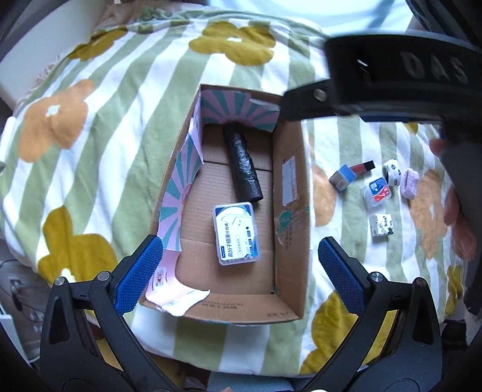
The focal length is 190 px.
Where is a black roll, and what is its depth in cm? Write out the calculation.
Location: (246, 183)
Opposite edges: (231, 165), (251, 160)
Size in the image = sqrt((251 - 231)^2 + (165 - 160)^2) = 21 px
Physical size: about 3.5 cm
Depth = focal length * physical size / size in the image = 190 * 3.5 / 21 = 31.7 cm
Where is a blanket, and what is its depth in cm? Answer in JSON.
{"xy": [87, 144], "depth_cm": 27.9}
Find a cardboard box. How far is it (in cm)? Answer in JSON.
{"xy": [265, 290], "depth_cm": 24.9}
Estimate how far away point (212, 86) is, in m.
0.267
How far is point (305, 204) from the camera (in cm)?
21.4
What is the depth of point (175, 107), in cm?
34.5
